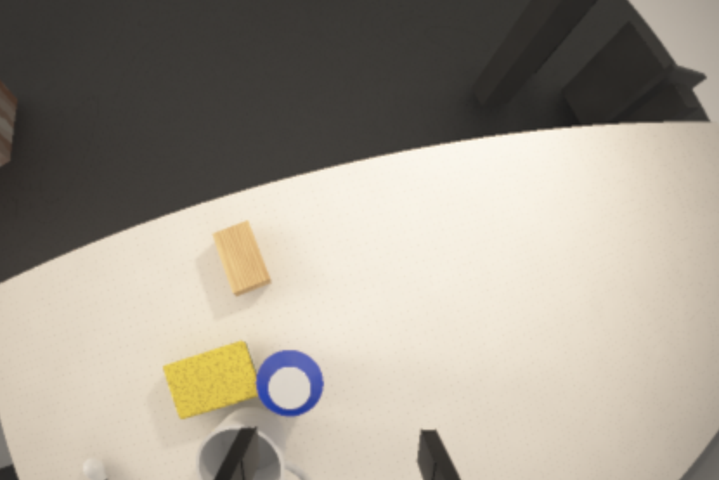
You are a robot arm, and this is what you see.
Work out whether, in its camera frame, the gripper shifts up or down to point straight at the block near (241, 259).
up
What move in the gripper's own frame would carry the fingertips to the bulb in cm?
left 28.3 cm; down 17.4 cm; forward 16.6 cm
Find the gripper displacement, left-right and up-down in the camera view, that aligns it with the spot at pixel (194, 446). Report lengths in cm.
left 16.6 cm; down 14.2 cm
Along the line the hand is pointing, how far ahead of the fingertips does the mug lie in cm?
22.2 cm
